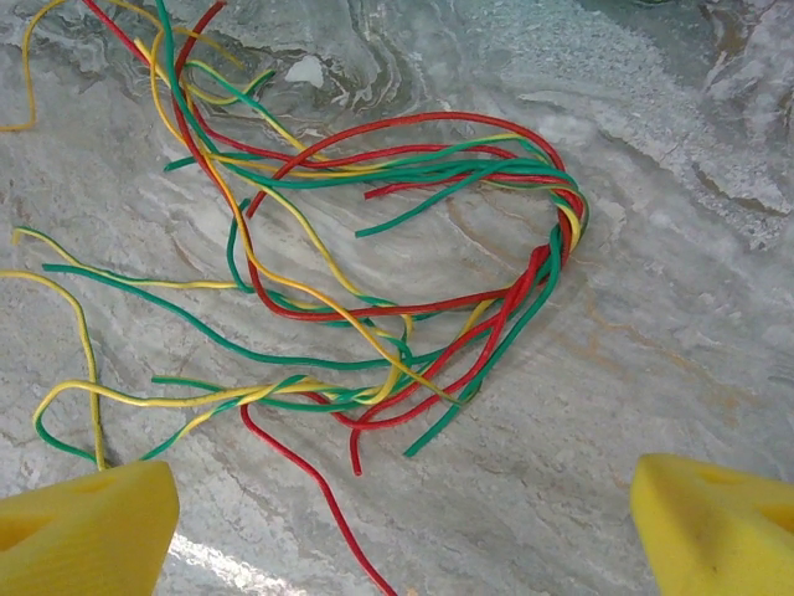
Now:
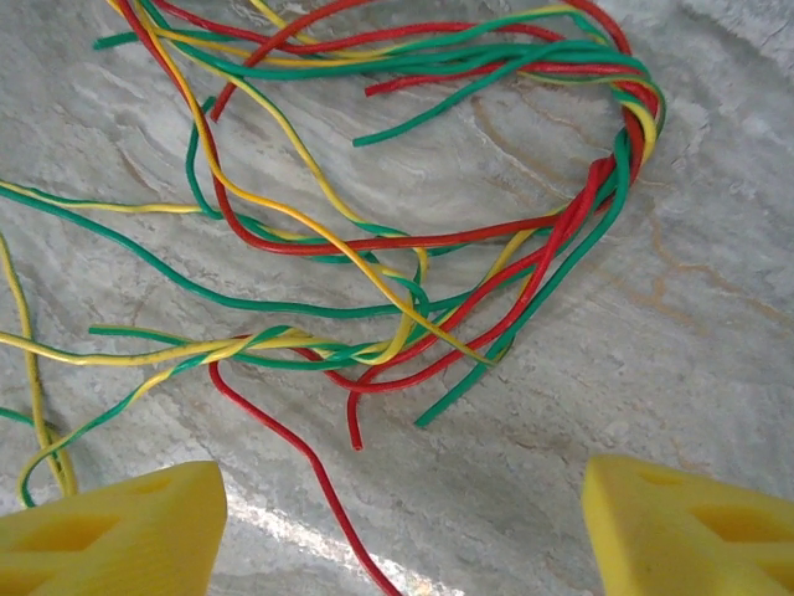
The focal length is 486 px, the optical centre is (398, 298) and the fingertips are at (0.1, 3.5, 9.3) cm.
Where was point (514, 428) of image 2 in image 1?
[483, 457]
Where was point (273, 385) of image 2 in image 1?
[290, 425]
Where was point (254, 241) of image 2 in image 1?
[278, 310]
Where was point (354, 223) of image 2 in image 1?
[356, 296]
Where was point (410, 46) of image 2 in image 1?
[399, 161]
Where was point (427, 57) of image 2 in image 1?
[412, 170]
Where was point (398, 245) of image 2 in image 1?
[389, 312]
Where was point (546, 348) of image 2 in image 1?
[507, 392]
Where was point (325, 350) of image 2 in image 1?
[332, 394]
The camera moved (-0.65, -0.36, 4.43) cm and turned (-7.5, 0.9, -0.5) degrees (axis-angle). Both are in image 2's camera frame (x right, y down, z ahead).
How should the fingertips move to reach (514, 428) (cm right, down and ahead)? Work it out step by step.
Same point in image 1: (483, 457)
Lens distortion: small
With the camera's turn undone = (483, 457) rotated by (7.5, -0.9, 0.5) degrees = (471, 389)
Parallax in x = 471 − 514 = -43 px
Pixels from centre = 471 − 398 = 73 px
Depth = (focal length × move right − pixels from centre × move ahead) ÷ parallax = (486 × (-0.65) − 73 × 4.43) ÷ (-43) = (-315.9 − 323.39) ÷ (-43) = -639.29 ÷ (-43) = 14.9 cm
Right of the camera = (x − centre x) × depth ÷ focal length = (514 − 398) × 14.9 ÷ 486 = 3.6 cm
Down from the camera = (y − centre y) × depth ÷ focal length = (428 − 298) × 14.9 ÷ 486 = 4.0 cm
From the fingertips = (right, down, depth) − fingertips = (3.6, 4.0, 14.9) − (0.1, 3.5, 9.3) = (3.5, 0.5, 5.6) cm
Would the fingertips close on that exact spot? no
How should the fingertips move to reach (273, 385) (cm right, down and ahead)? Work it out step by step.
Same point in image 1: (290, 425)
Lens distortion: small
With the camera's turn undone = (290, 425) rotated by (7.5, -0.9, 0.5) degrees = (284, 358)
Parallax in y = 358 − 385 = -27 px
Pixels from centre = 358 − 298 = 60 px
Depth = (focal length × move down − pixels from centre × move ahead) ÷ parallax = (486 × (-0.36) − 60 × 4.43) ÷ (-27) = (-174.96 − 265.8) ÷ (-27) = -440.76 ÷ (-27) = 16.3 cm
Right of the camera = (x − centre x) × depth ÷ focal length = (273 − 398) × 16.3 ÷ 486 = -4.2 cm
Down from the camera = (y − centre y) × depth ÷ focal length = (385 − 298) × 16.3 ÷ 486 = 2.9 cm
From the fingertips = (right, down, depth) − fingertips = (-4.2, 2.9, 16.3) − (0.1, 3.5, 9.3) = (-4.3, -0.6, 7.0) cm
Would the fingertips close on that exact spot? no
